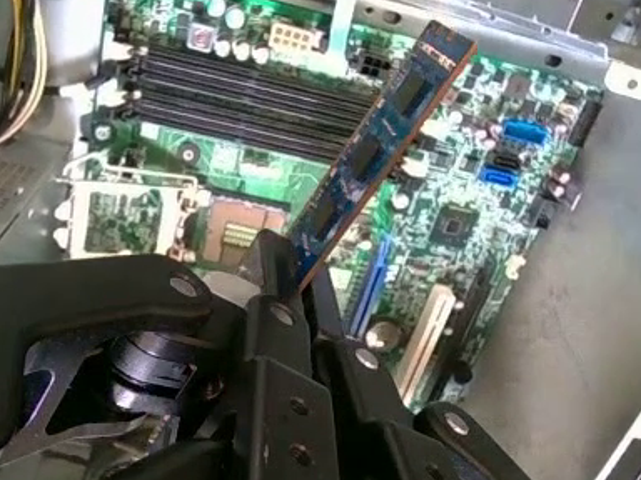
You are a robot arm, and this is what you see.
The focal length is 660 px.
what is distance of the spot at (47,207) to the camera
Approximately 30 centimeters.
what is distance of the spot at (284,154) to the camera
Approximately 33 centimeters.
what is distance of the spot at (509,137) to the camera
Approximately 34 centimeters.
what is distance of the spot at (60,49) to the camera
Approximately 31 centimeters.
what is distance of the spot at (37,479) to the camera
Approximately 31 centimeters.
